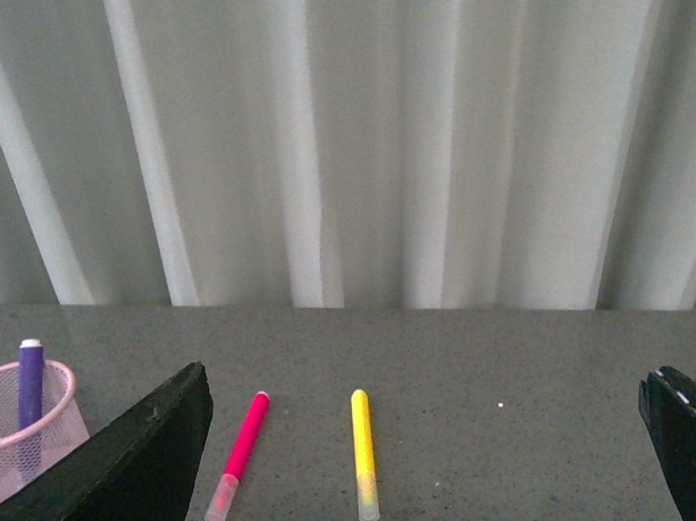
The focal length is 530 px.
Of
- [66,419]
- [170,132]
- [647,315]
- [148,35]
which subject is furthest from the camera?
[647,315]

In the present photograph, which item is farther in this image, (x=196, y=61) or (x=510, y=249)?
(x=510, y=249)

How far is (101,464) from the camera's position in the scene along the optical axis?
73mm

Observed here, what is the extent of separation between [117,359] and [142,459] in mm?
551

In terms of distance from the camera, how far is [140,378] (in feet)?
1.797

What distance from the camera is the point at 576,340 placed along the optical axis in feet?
1.882

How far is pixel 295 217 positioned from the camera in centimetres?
60.2

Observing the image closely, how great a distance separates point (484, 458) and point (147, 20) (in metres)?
0.494

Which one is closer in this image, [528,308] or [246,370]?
[246,370]

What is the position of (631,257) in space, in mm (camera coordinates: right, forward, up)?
(342, 616, 4)

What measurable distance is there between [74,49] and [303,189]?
27.1 centimetres

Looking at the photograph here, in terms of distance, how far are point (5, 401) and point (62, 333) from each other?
0.223 metres

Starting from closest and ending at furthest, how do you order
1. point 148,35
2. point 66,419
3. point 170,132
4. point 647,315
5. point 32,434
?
point 32,434 < point 66,419 < point 148,35 < point 170,132 < point 647,315

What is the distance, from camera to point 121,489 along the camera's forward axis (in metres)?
0.074

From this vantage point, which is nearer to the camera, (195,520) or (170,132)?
(195,520)

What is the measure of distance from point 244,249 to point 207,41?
24.4 cm

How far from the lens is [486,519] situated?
38.4 centimetres

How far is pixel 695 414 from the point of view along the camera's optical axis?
80 millimetres

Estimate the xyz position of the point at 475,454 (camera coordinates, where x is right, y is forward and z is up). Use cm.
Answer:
(10.8, 43.7, -16.4)

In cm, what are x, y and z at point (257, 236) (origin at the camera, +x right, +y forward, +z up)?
(-11.1, 65.6, 3.0)

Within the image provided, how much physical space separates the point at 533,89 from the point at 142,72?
388 mm

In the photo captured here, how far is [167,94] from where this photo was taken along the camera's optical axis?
53.3cm

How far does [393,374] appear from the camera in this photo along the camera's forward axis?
20.98 inches
